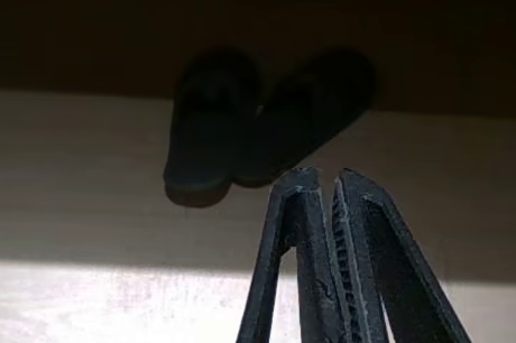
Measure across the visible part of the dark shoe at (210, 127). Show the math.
Actual span ~ 10.1 cm
Opposite edges: (173, 117), (246, 138)
Span in the image = sqrt((246 - 173)**2 + (138 - 117)**2) = 76 px
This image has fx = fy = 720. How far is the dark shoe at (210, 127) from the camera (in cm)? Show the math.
Depth = focal length * actual span / span in the image = 720 * 10.1 / 76 = 95.7 cm
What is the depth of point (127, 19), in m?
1.048
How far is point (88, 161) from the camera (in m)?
0.899
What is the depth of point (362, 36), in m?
1.051
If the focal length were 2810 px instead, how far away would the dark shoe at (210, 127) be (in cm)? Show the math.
Depth = focal length * actual span / span in the image = 2810 * 10.1 / 76 = 373.4 cm
